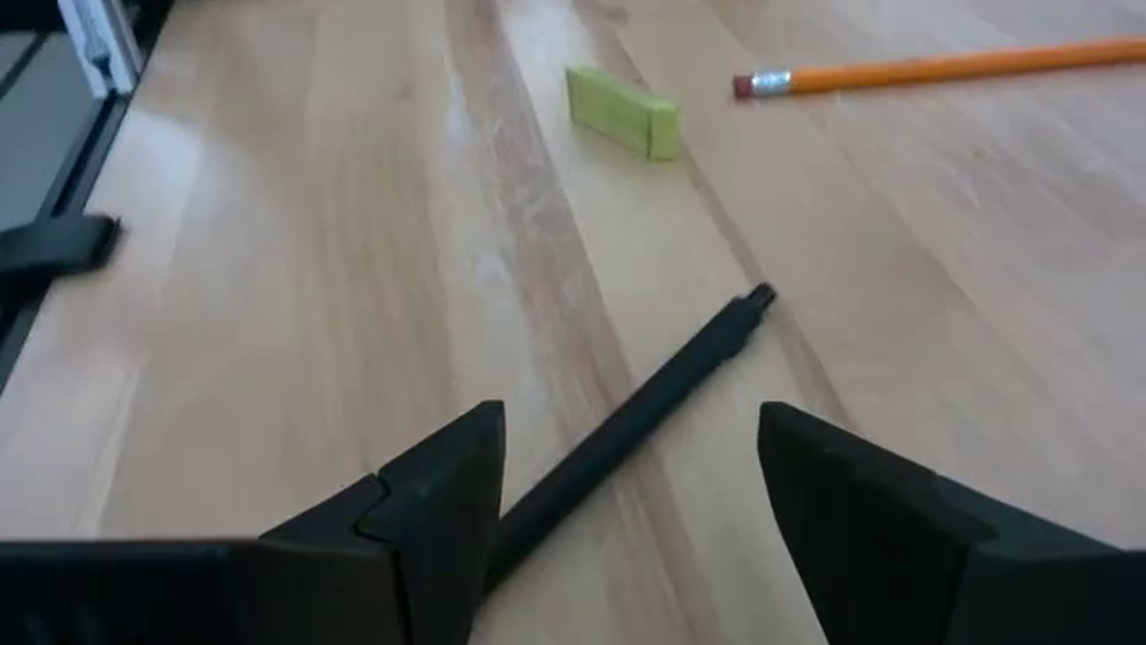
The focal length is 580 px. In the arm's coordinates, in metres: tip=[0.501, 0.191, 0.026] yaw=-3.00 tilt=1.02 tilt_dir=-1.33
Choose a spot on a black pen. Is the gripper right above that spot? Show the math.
Black pen: pixel (681, 378)
Going straight down, the gripper lands at: (644, 489)
Offset right in the picture ≈ 0.012 m
Offset up in the picture ≈ 0.025 m
Picture right, in the arm's axes = (cos(yaw), sin(yaw)) = (cos(-3.00), sin(-3.00)) = (-0.990, -0.141)
Picture up, in the arm's axes = (-sin(yaw), cos(yaw)) = (0.141, -0.990)
Move = offset right × picture right + offset up × picture up = 0.012 × (-0.990, -0.141) + 0.025 × (0.141, -0.990) = (-0.008, -0.026) m
New position = tip + move = (0.501, 0.191) + (-0.008, -0.026) = (0.493, 0.165) m
Distance to move = √((-0.008)² + (-0.026)²) = 0.027 m
Lined up (within 0.02 m)? 0.027 ≥ 0.02, so no
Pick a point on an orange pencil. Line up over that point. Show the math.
Orange pencil: pixel (932, 70)
Going straight down, the gripper lands at: (644, 489)
Offset right in the picture ≈ 0.115 m
Offset up in the picture ≈ 0.150 m
Picture right, in the arm's axes = (cos(yaw), sin(yaw)) = (cos(-3.00), sin(-3.00)) = (-0.990, -0.141)
Picture up, in the arm's axes = (-sin(yaw), cos(yaw)) = (0.141, -0.990)
Move = offset right × picture right + offset up × picture up = 0.115 × (-0.990, -0.141) + 0.150 × (0.141, -0.990) = (-0.093, -0.165) m
New position = tip + move = (0.501, 0.191) + (-0.093, -0.165) = (0.408, 0.026) m
Distance to move = √((-0.093)² + (-0.165)²) = 0.189 m
Lined up before moving (within 0.02 m)? 0.189 ≥ 0.02, so no
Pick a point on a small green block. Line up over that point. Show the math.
Small green block: pixel (625, 108)
Going straight down, the gripper lands at: (644, 489)
Offset right in the picture ≈ 0.004 m
Offset up in the picture ≈ 0.128 m
Picture right, in the arm's axes = (cos(yaw), sin(yaw)) = (cos(-3.00), sin(-3.00)) = (-0.990, -0.141)
Picture up, in the arm's axes = (-sin(yaw), cos(yaw)) = (0.141, -0.990)
Move = offset right × picture right + offset up × picture up = 0.004 × (-0.990, -0.141) + 0.128 × (0.141, -0.990) = (0.014, -0.127) m
New position = tip + move = (0.501, 0.191) + (0.014, -0.127) = (0.515, 0.064) m
Distance to move = √(0.014² + (-0.127)²) = 0.128 m
Lined up before moving (within 0.02 m)? 0.128 ≥ 0.02, so no
